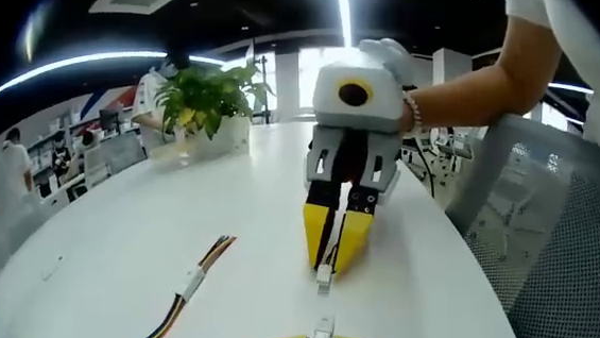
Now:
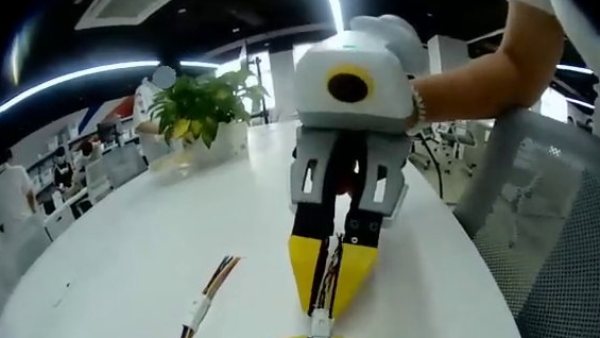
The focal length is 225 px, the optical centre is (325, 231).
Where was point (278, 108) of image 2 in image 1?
[280, 110]
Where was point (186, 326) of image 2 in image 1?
[178, 295]
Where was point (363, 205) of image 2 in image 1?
[363, 183]
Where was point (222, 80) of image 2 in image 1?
[229, 74]
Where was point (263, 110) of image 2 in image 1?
[265, 110]
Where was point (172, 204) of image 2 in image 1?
[171, 189]
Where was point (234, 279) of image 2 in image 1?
[229, 256]
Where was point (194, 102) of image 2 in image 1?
[200, 93]
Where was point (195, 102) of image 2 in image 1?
[202, 93]
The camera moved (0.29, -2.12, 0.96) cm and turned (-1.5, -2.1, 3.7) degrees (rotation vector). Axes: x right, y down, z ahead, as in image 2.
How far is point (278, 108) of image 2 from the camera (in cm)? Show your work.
In image 1: (280, 110)
Lens distortion: too large to triangulate
Depth by eye ≈ 406.7 cm
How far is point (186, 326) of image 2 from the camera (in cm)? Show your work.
In image 1: (178, 295)
Lens distortion: too large to triangulate
Depth by eye ≈ 14.5 cm
